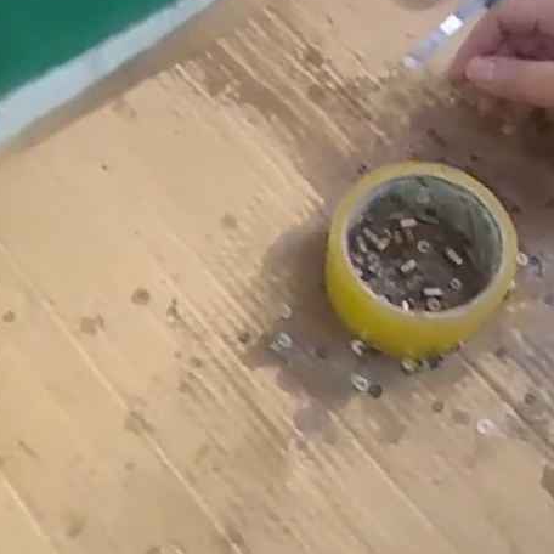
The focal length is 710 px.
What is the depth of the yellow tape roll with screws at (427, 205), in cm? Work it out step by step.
Edges: (421, 162), (421, 361)
Actual size ≈ 10.4 cm
Apparent size = 361 - 162 = 199 px
Depth = focal length * actual size / apparent size = 710 * 10.4 / 199 = 37.1 cm
